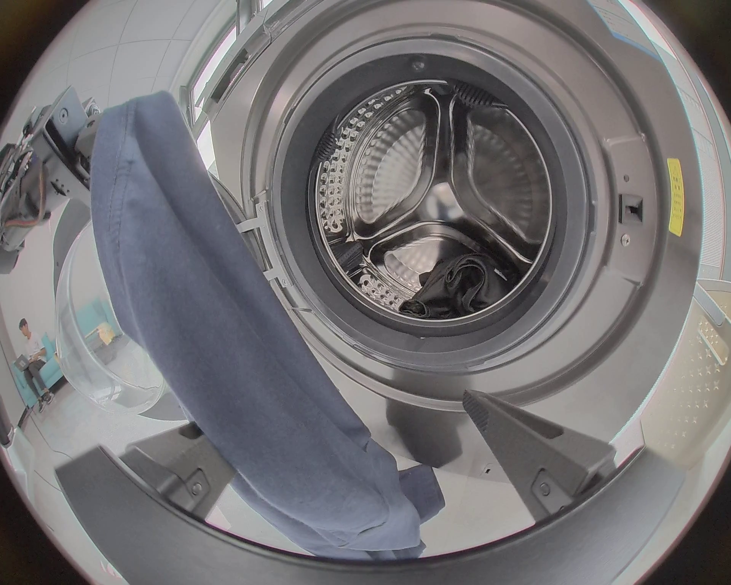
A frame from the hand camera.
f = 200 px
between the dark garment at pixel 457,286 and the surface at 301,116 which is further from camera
The dark garment at pixel 457,286.
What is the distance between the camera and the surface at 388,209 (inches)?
17.9 in.
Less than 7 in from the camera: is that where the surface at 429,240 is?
No.
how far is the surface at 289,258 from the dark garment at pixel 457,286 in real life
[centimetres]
22.9 cm.
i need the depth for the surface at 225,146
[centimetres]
23.1 cm.
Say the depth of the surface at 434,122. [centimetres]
31.8 cm.
